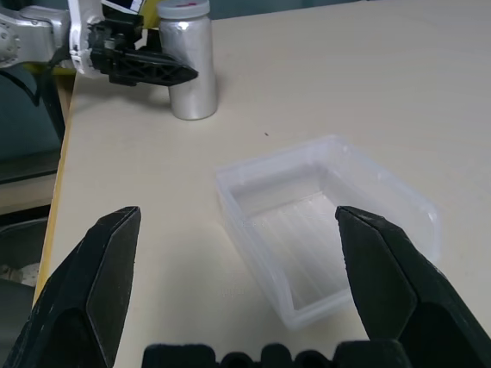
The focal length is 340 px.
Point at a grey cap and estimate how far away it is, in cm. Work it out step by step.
Pixel: (180, 7)
Edges: (157, 8), (209, 8)
Size in pixels = 209 - 157 = 52 px
True size: about 5.0 cm
Depth = focal length * true size / size in pixels = 340 * 5.0 / 52 = 32.7 cm
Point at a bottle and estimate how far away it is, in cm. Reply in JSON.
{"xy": [184, 27], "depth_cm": 32.4}
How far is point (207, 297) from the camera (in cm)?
19.8
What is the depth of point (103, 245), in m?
0.093
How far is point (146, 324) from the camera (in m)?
0.187
